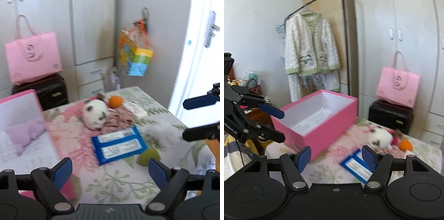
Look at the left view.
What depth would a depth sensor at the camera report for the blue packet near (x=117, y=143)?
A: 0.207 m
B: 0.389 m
B: 0.389 m
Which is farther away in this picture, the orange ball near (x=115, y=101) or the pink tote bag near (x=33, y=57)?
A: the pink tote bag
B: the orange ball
A: the pink tote bag
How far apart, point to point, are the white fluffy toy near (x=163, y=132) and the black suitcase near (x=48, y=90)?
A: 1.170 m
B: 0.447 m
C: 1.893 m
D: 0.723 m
D: 0.723 m
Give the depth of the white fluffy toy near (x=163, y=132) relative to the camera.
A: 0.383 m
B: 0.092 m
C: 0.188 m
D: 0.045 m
A: 0.383 m
